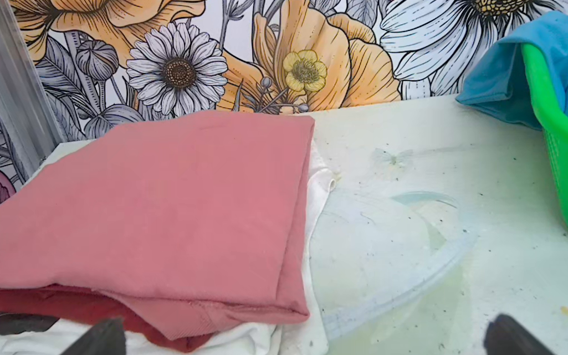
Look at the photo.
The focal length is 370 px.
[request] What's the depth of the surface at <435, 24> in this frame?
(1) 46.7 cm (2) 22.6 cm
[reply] 1
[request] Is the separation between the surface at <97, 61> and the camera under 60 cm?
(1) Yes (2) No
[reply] 1
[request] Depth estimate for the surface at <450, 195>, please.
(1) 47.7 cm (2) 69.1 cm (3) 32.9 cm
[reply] 3
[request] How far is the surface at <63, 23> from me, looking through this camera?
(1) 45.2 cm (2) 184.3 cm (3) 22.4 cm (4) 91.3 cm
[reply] 1
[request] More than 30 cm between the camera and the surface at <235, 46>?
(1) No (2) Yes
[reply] 2
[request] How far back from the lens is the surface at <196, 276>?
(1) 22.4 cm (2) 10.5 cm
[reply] 1
